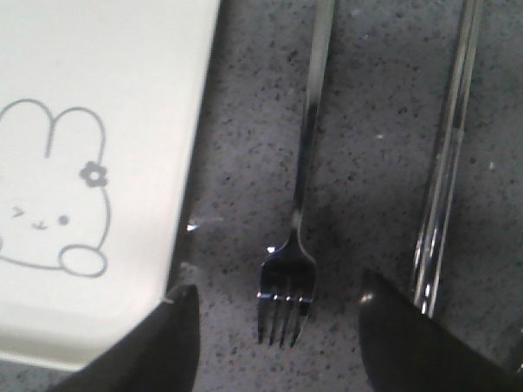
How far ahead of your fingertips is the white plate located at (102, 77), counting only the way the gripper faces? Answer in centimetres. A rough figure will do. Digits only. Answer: 9
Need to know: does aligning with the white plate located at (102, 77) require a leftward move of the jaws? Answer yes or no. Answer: Yes
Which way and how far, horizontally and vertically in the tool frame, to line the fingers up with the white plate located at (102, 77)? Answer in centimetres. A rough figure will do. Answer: left: 8 and up: 5
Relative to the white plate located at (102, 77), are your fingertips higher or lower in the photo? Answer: Lower
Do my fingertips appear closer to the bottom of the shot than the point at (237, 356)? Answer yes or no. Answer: No
